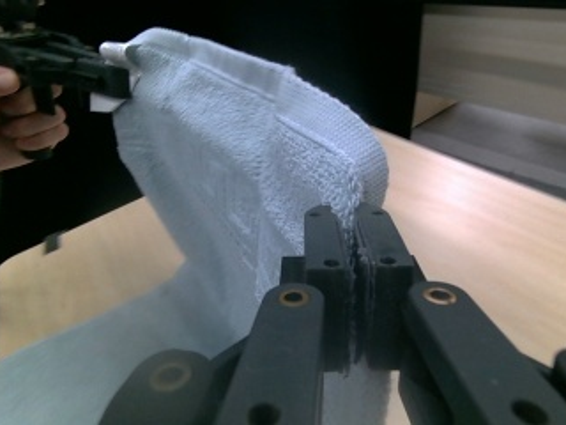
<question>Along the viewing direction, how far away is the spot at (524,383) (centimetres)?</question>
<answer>4.7 cm.</answer>
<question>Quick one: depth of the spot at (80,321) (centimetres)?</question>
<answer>44.1 cm.</answer>
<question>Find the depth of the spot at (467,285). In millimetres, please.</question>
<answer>364 mm.</answer>
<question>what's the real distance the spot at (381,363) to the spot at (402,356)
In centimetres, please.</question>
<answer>0.5 cm.</answer>
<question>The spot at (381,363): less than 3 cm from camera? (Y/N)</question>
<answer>N.</answer>
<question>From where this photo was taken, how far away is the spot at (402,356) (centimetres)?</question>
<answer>7.5 cm.</answer>
